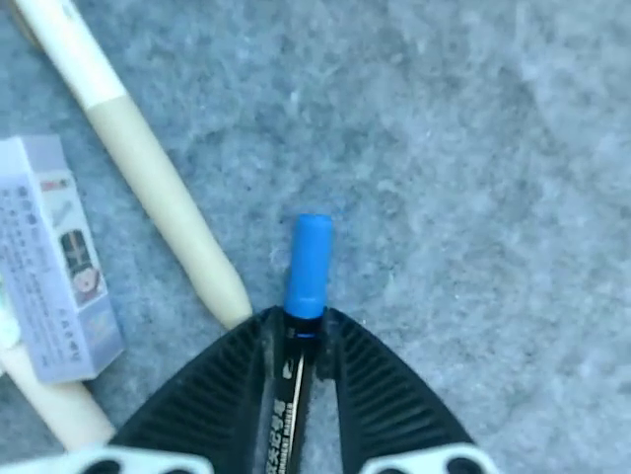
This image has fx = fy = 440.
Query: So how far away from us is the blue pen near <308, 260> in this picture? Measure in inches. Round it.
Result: 4 in
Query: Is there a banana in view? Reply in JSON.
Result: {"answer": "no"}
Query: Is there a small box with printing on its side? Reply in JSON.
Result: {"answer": "yes"}
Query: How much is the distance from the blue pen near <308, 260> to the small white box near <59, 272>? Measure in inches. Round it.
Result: 2 in
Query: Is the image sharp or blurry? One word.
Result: Blurry
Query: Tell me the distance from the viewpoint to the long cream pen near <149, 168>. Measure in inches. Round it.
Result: 4 in
